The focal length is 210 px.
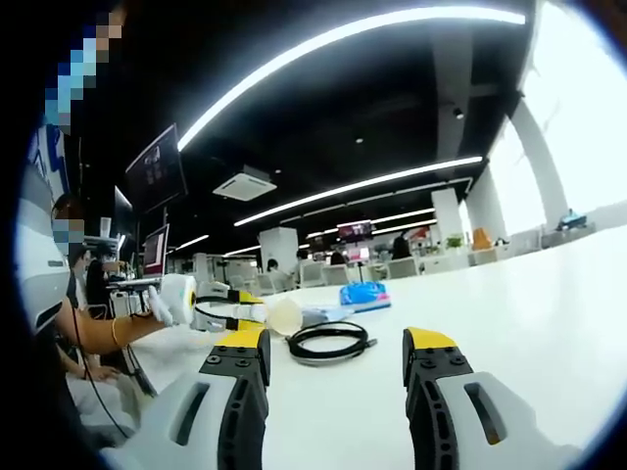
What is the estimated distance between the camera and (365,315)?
47.3 centimetres

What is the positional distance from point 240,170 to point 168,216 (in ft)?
9.53

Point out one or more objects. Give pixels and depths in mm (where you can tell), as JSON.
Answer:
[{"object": "blue packet", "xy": [364, 294], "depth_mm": 538}, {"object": "desk", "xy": [550, 294]}, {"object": "bottle", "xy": [281, 315], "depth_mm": 392}]

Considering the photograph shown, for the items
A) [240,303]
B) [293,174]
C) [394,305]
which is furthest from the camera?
[293,174]

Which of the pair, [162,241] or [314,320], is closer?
[314,320]

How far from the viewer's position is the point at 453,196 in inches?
205.42

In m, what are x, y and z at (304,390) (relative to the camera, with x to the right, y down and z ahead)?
(-0.030, 0.163, 0.179)

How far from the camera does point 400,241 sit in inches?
121.15

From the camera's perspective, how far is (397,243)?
10.210 ft

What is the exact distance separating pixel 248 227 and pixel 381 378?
19.304ft

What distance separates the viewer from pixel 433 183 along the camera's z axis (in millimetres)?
5201

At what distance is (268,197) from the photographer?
16.089 ft

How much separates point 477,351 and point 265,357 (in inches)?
9.39

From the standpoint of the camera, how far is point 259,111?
7.622 feet

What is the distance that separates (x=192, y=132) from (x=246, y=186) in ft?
6.44

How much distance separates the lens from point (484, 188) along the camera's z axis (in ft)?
14.61

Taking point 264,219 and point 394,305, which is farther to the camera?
point 264,219

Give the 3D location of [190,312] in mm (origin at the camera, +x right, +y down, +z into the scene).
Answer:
(-215, 113, 247)
